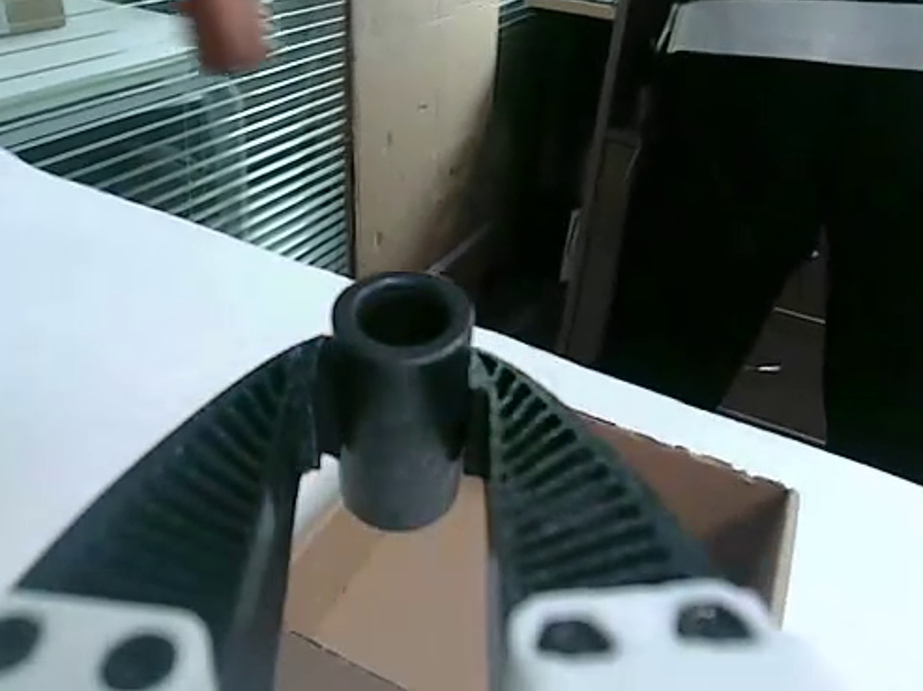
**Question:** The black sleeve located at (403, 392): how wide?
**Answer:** 1.9 centimeters

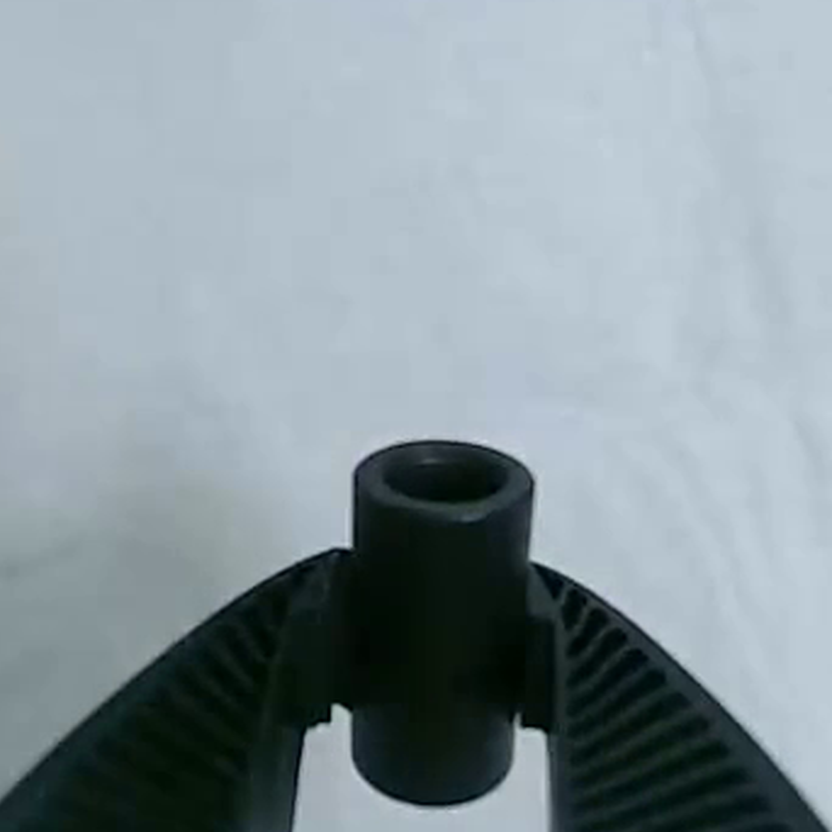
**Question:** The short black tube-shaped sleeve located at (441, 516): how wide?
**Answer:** 2.0 centimeters

